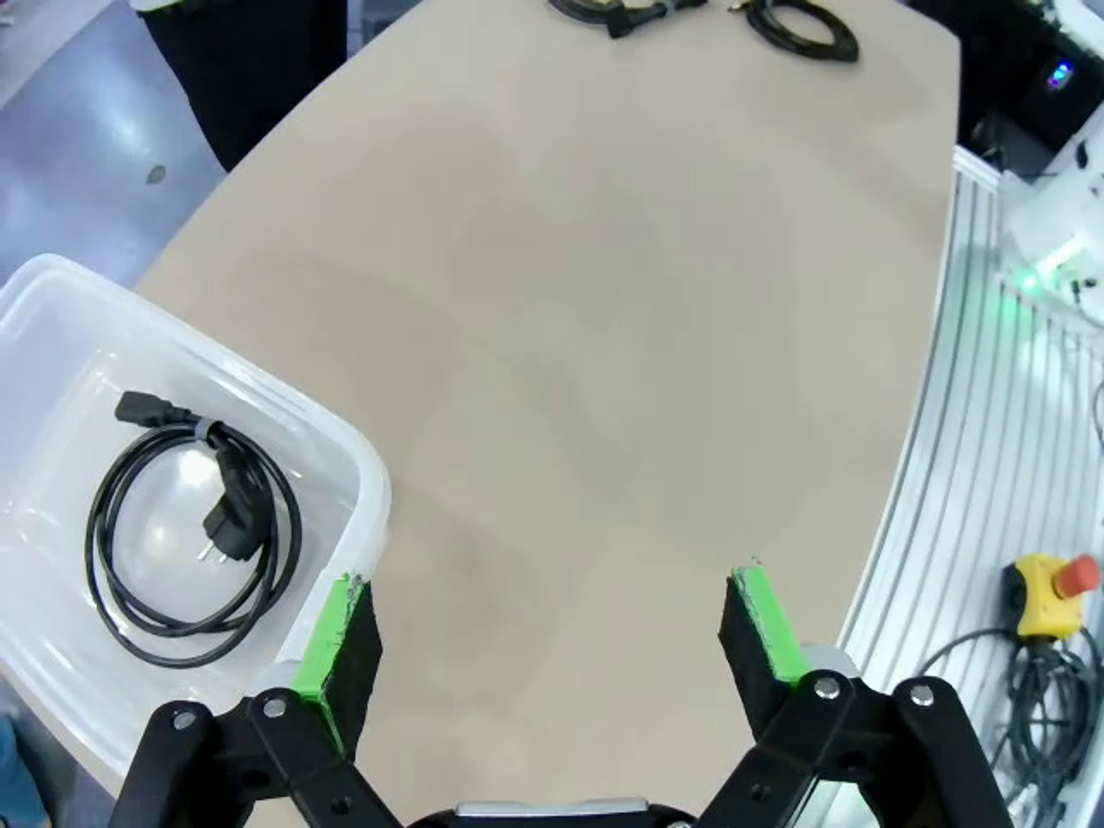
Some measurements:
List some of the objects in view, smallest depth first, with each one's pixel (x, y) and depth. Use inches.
- coiled black power cable: [259, 508]; 13.1 in
- clear plastic bin: [71, 338]; 14.4 in
- coiled black power cable: [842, 31]; 22.6 in

